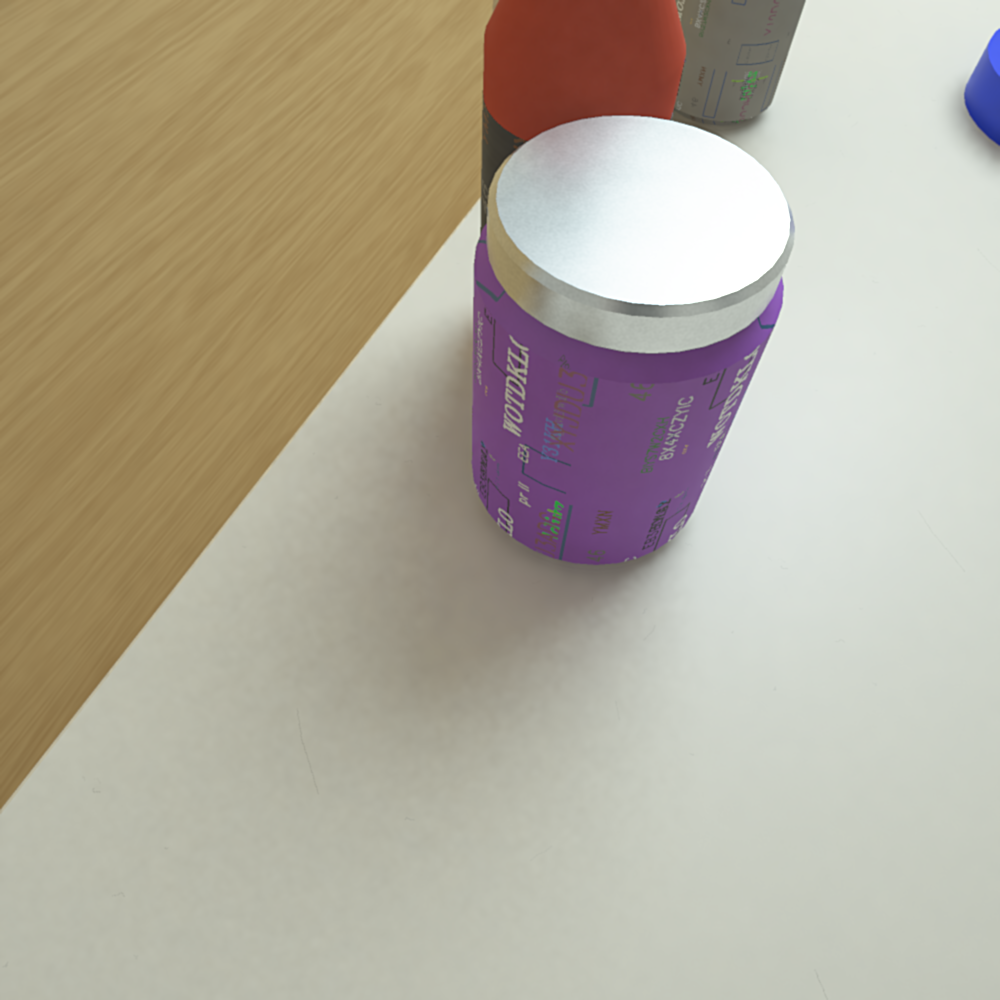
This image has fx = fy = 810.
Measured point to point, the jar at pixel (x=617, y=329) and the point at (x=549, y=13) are 0.09 metres apart.
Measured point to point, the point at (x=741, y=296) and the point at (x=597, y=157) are 0.06 metres apart.
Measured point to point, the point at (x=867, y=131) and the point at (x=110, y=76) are 0.45 metres apart.
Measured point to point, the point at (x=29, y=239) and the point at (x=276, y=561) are 0.36 metres apart.
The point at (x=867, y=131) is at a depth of 0.41 metres.
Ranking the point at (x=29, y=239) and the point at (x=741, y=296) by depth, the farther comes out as the point at (x=29, y=239).
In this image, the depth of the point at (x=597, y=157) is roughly 0.20 metres.
